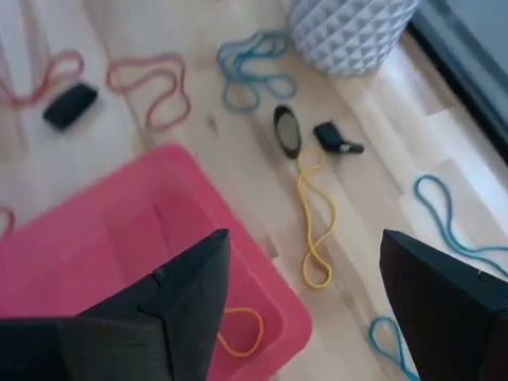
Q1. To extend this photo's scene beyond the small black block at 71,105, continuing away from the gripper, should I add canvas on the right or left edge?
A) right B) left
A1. B

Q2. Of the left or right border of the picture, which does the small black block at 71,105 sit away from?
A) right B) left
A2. A

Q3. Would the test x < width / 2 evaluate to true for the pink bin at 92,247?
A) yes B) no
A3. A

